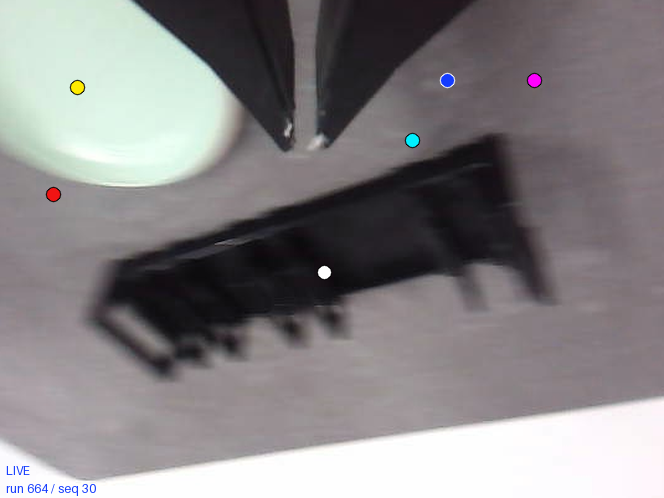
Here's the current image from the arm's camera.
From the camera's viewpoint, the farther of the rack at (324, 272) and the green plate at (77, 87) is the rack.
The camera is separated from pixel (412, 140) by 45cm.
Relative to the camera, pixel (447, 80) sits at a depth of 41cm.
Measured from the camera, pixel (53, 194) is 52cm away.
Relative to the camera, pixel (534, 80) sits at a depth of 40cm.
